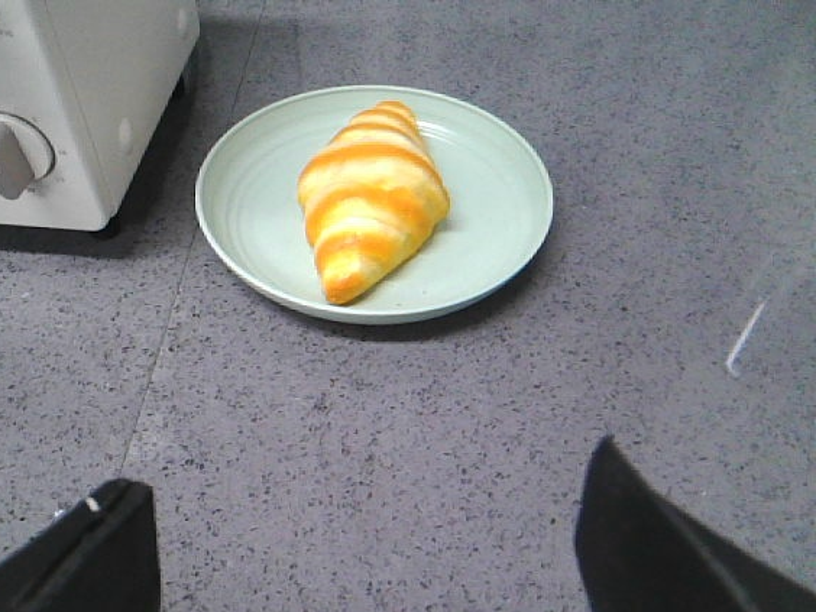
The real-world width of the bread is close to 0.08 metres.
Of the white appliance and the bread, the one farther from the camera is the bread.
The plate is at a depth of 0.43 metres.
